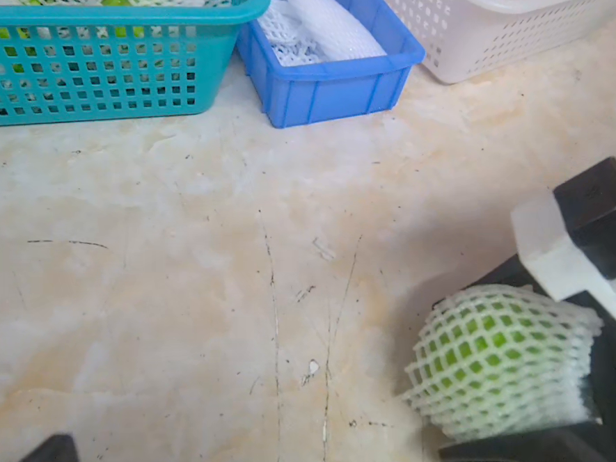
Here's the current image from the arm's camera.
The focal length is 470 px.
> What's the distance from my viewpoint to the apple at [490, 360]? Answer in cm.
23.4 cm
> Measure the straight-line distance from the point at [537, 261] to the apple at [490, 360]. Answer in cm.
7.5 cm
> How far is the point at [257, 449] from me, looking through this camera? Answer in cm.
24.9 cm
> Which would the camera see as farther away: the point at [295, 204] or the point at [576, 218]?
the point at [295, 204]
